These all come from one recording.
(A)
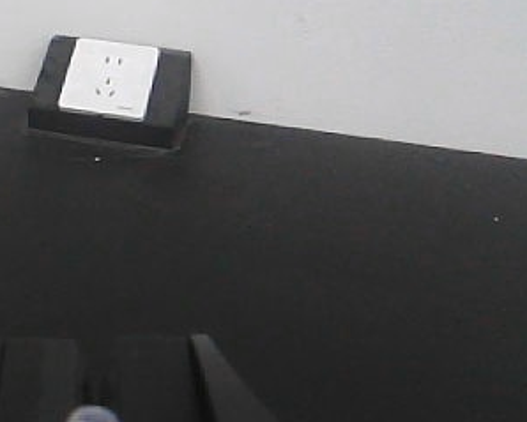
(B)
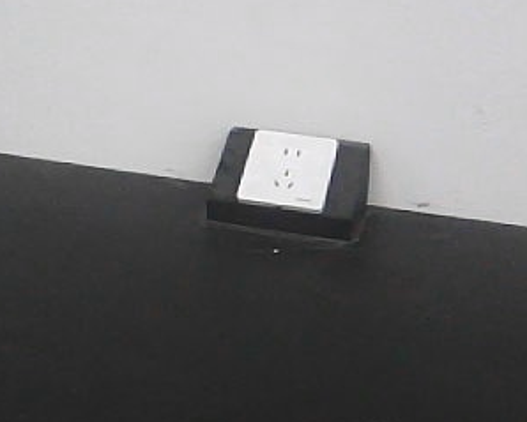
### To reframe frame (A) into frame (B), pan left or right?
left

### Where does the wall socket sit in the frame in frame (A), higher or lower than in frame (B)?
higher

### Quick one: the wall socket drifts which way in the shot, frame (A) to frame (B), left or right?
right

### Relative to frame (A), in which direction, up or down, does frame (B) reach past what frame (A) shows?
up

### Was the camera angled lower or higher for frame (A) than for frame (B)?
lower

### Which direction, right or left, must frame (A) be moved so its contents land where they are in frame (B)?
right

